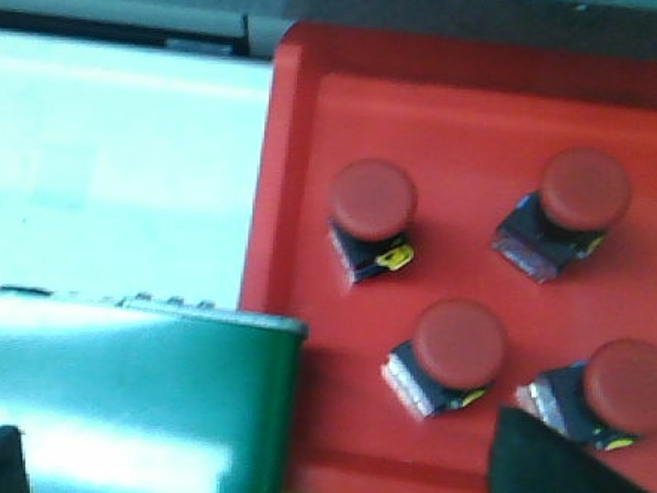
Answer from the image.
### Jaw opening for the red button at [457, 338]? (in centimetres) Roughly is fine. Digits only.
4

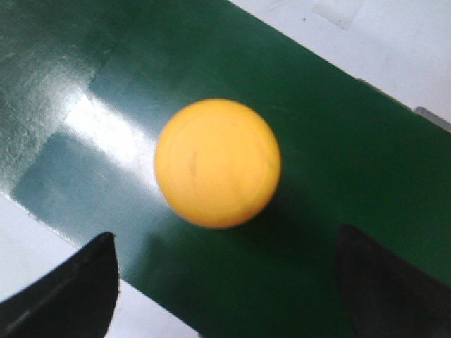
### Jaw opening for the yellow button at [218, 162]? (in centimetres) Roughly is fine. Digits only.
4

